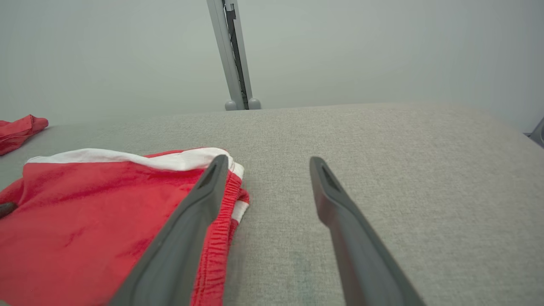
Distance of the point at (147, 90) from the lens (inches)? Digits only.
25.9
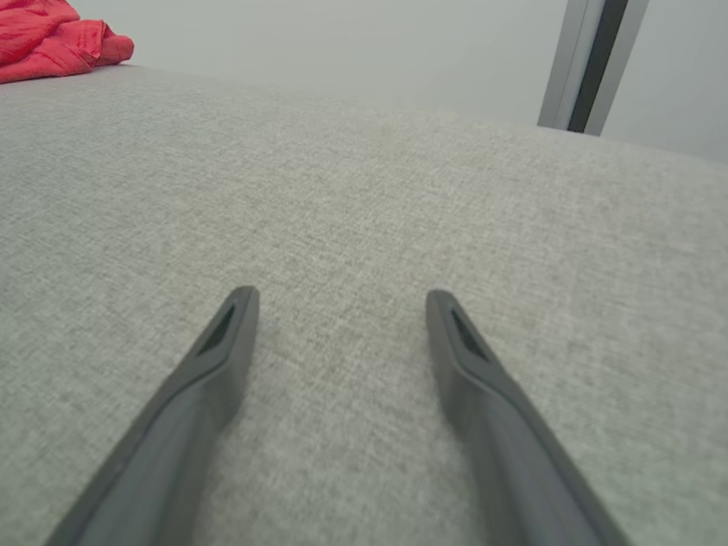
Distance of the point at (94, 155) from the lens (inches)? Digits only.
7.3
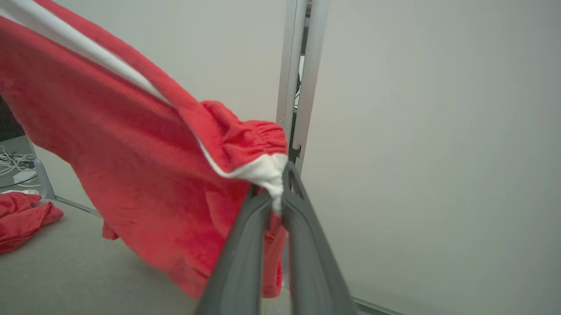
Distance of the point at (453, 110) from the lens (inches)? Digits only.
15.1
